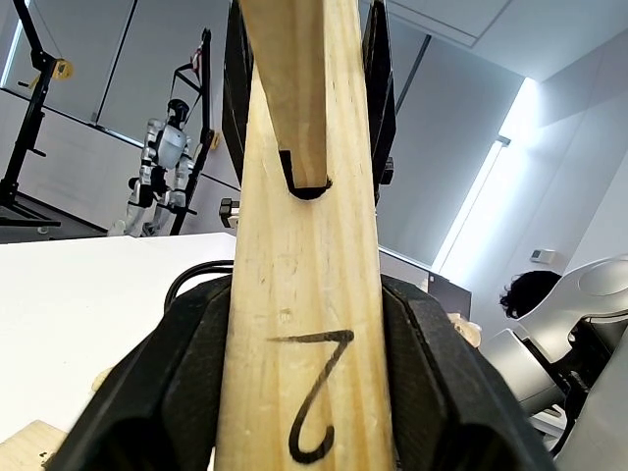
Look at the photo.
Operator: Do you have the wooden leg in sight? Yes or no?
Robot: yes
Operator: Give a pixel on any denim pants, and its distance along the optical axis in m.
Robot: denim pants not found
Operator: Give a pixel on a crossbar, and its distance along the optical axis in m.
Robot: x=294, y=88, 0.058 metres
